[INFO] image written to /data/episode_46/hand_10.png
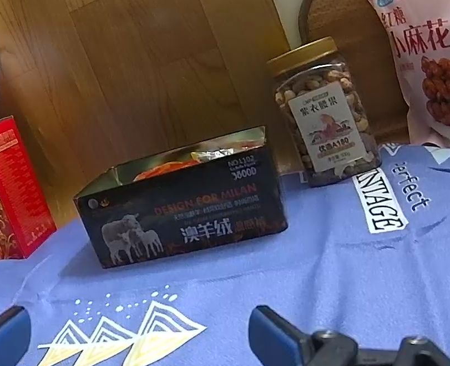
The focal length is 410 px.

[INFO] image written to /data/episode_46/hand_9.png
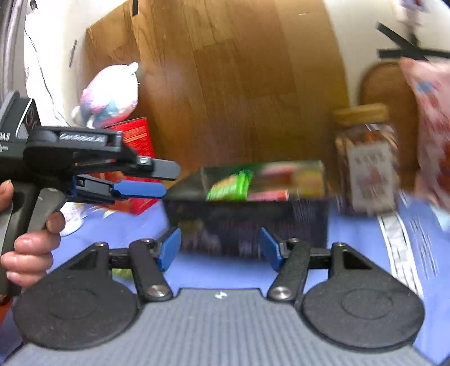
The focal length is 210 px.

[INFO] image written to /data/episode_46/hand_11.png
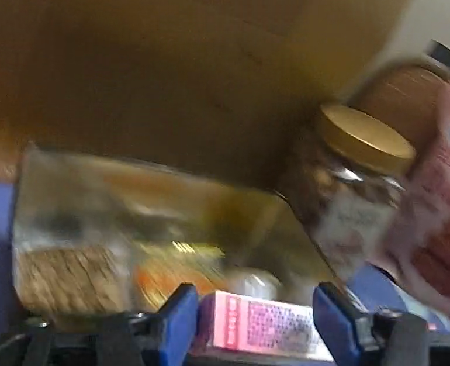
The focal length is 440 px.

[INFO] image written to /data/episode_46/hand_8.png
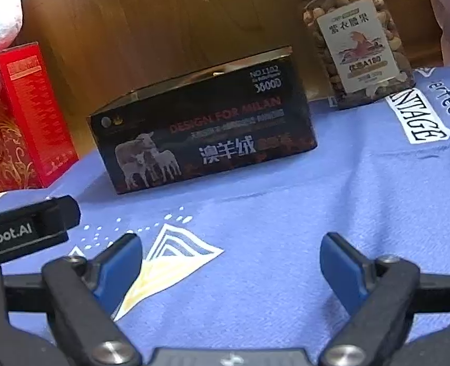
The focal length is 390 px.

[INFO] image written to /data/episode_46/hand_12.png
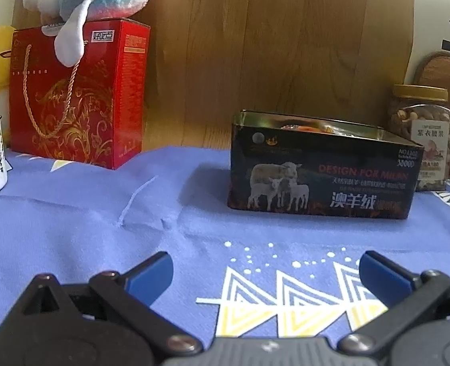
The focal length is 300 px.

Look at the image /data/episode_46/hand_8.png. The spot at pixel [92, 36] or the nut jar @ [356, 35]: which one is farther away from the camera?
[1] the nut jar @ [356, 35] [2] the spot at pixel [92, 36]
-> 2
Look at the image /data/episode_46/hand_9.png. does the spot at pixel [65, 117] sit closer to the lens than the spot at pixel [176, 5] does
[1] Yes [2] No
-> 2
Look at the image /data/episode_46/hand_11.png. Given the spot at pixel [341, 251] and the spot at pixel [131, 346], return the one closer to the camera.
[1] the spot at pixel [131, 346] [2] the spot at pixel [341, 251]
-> 1
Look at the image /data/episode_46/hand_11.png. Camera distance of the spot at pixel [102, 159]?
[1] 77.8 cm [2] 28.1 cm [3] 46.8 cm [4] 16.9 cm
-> 2
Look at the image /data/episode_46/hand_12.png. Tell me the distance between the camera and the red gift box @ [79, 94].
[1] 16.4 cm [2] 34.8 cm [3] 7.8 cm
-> 2
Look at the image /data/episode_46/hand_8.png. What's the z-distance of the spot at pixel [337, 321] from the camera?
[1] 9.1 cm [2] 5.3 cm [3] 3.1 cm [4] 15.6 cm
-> 4
